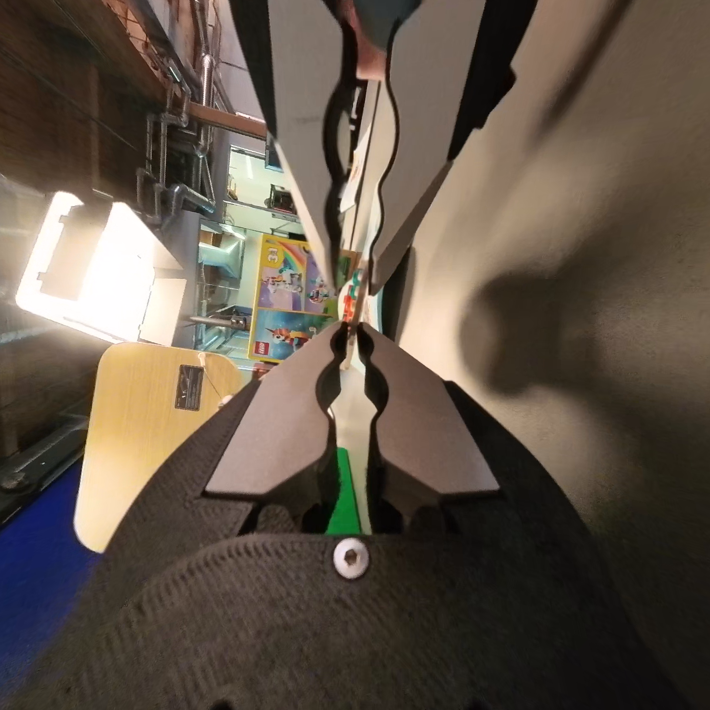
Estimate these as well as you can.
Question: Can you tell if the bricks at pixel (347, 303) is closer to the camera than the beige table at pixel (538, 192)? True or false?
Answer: False.

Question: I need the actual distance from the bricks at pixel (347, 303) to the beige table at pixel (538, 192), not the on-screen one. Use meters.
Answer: 0.091 metres.

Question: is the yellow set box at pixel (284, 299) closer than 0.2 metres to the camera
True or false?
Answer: False.

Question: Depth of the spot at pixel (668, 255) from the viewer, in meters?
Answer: 0.072 metres.

